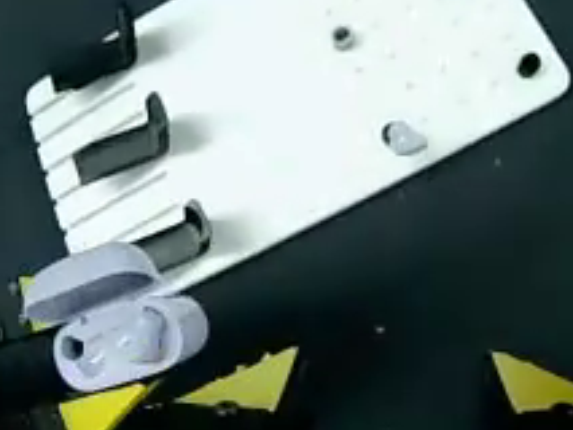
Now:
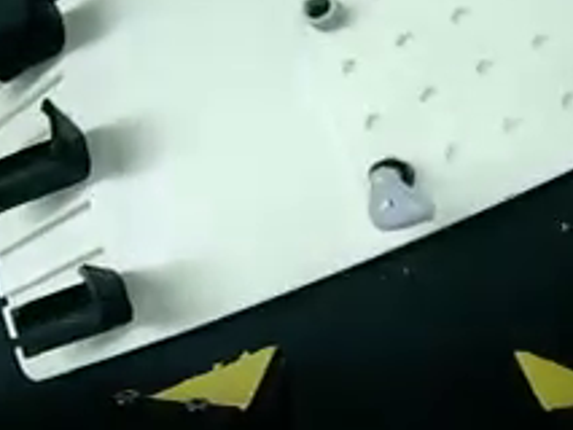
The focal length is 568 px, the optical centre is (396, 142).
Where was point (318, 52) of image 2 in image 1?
[339, 62]
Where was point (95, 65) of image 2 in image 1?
[163, 76]
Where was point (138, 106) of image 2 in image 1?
[203, 102]
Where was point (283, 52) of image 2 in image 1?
[315, 62]
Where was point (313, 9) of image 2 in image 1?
[337, 36]
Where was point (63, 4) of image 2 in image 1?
[136, 28]
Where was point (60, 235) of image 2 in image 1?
[138, 199]
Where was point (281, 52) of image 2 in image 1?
[313, 63]
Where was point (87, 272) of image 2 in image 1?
[188, 212]
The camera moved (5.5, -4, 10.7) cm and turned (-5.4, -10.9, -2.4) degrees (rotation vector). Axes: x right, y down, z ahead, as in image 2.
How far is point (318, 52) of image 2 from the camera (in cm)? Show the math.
Match in image 1: (339, 62)
Lens distortion: small
Corrected for the turn = (339, 62) rotated by (5.4, 10.9, 2.4) degrees = (452, 6)
Disparity in x = 452 − 318 = 134 px
Pixels from centre = 452 − 396 = 56 px
Depth = (focal length × move right − pixels from centre × move ahead) / disparity = (568 × 5.5 − 56 × 10.7) / 134 = (3124 − 599.2) / 134 = 2524.8 / 134 = 18.8 cm
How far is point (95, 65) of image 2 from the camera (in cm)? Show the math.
Match in image 1: (163, 76)
Lens distortion: too large to triangulate
Depth ≈ 21.5 cm
